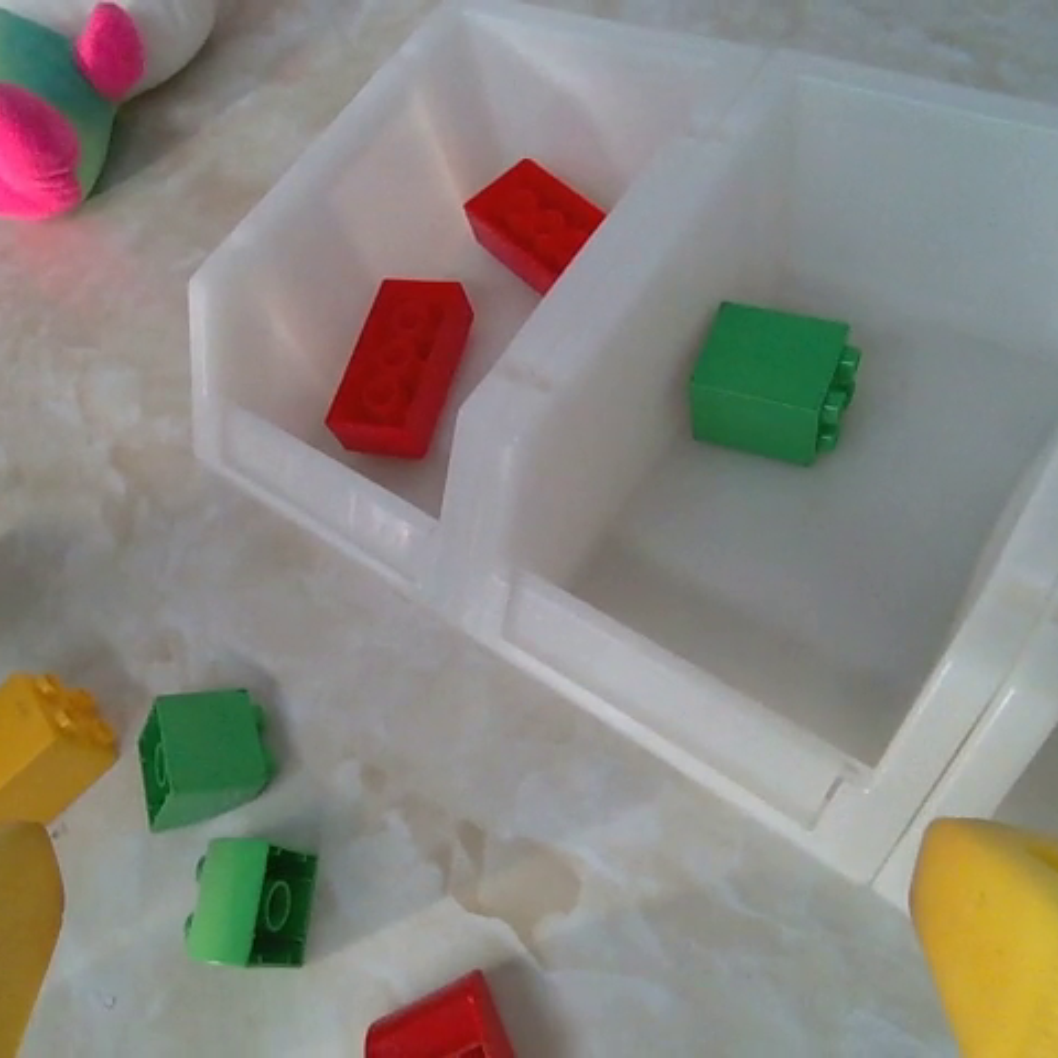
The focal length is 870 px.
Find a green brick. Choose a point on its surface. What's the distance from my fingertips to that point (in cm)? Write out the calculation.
Where the fingertips would meet: pixel (489, 865), depth ~ 9.3 cm
Green brick: pixel (774, 375), depth ~ 24.7 cm
Forward = object depth - fingertip depth = 24.7 - 9.3 = 15.4 cm
Right of the fingertips ~ 8.3 cm
Down from the fingertips ~ -8.2 cm
Total distance = sqrt(forward**2 + right**2 + down**2) = sqrt(15.4**2 + 8.3**2 + (-8.2)**2) = 19.3 cm
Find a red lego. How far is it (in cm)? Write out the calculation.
Position in the image: (402, 369)
Edge pixels: (370, 453), (433, 283)
Span in the image = sqrt((433 - 370)**2 + (453 - 283)**2) = 181 px
Real span ~ 6.7 cm
Depth = focal length * real span / span in the image = 870 * 6.7 / 181 = 32.2 cm
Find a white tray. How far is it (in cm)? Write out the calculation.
Position in the image: (803, 633)
Edge pixels: (520, 664), (897, 75)
Span in the image = sqrt((897 - 520)**2 + (664 - 75)**2) = 699 px
Real span ~ 18.4 cm
Depth = focal length * real span / span in the image = 870 * 18.4 / 699 = 22.9 cm
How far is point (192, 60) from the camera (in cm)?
47.3
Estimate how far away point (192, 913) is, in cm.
24.1
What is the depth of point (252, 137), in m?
0.43
